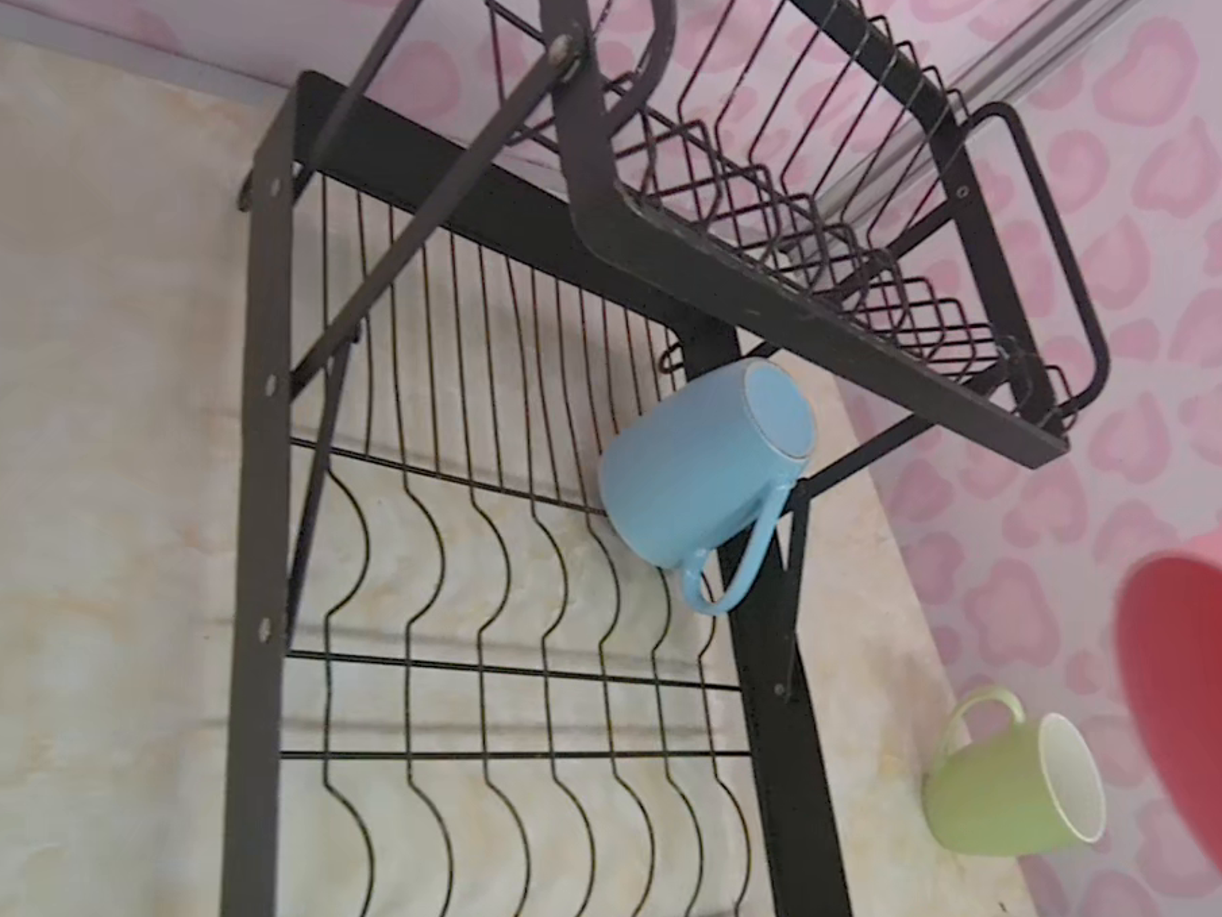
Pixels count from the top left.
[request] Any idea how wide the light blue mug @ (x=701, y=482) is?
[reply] roughly 8.6 cm
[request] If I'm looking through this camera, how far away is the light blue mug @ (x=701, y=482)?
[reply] Its depth is about 46.9 cm.
